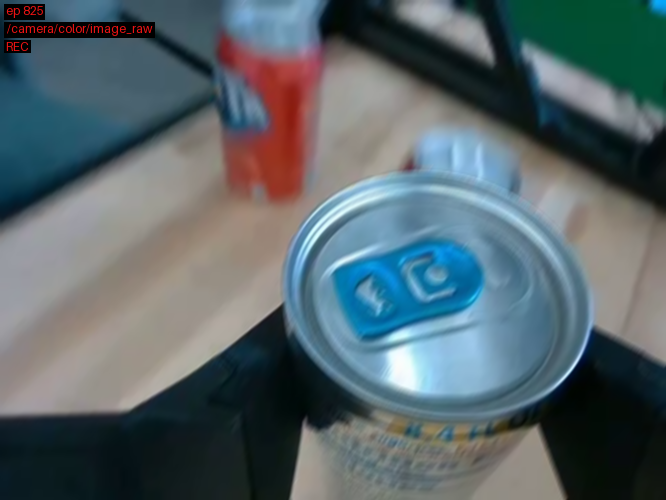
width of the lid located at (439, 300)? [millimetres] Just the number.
54
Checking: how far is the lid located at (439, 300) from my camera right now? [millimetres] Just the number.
79
